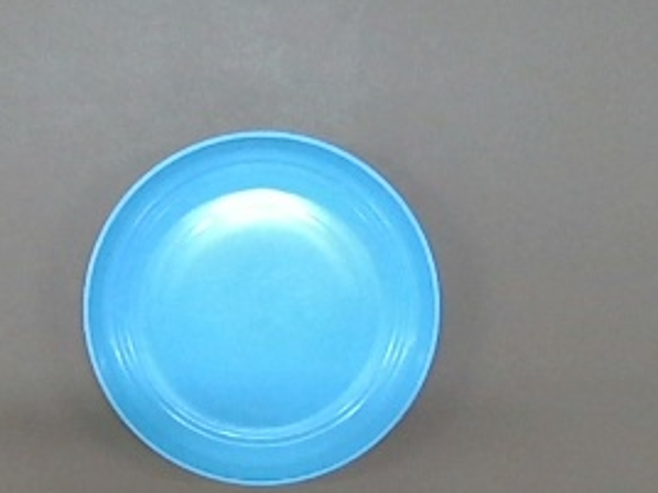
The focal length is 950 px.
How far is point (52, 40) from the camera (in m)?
0.525
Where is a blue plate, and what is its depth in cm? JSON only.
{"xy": [263, 293], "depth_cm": 54.5}
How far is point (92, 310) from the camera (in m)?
0.531
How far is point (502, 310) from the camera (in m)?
0.553
